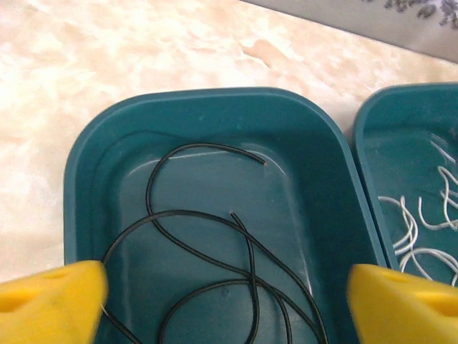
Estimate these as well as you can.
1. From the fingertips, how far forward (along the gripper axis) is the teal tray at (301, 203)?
Roughly 11.8 centimeters ahead of the tips.
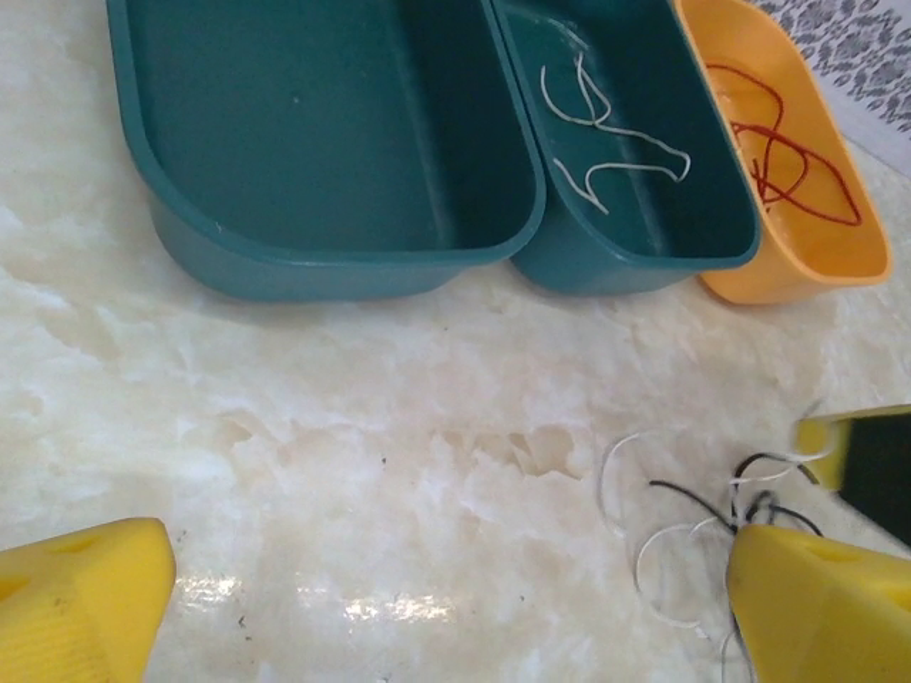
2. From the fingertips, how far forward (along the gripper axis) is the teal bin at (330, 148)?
Roughly 22.2 centimeters ahead of the tips.
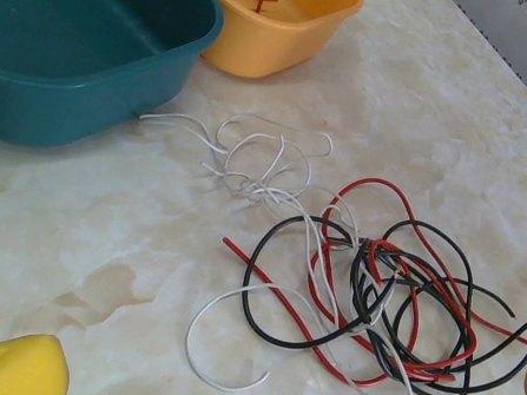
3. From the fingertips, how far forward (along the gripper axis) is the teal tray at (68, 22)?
Roughly 26.5 centimeters ahead of the tips.
